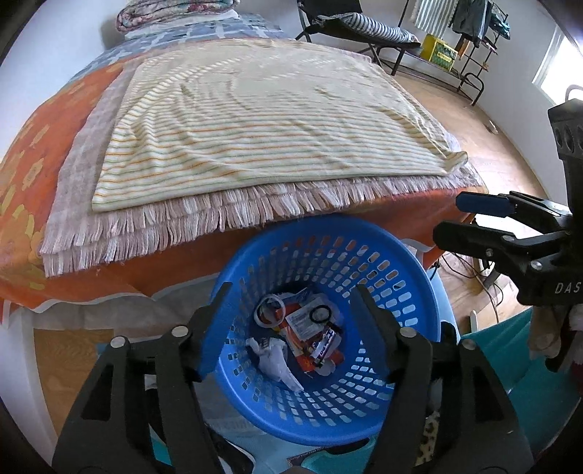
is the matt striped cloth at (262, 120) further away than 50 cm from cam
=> No.
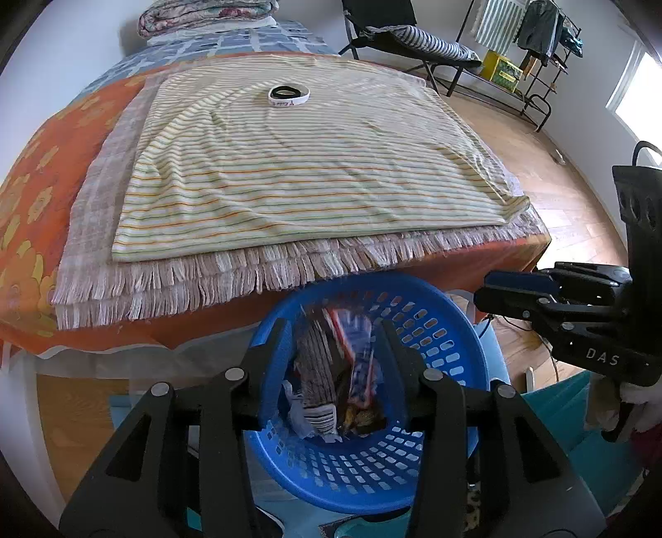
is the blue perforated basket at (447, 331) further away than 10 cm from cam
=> Yes.
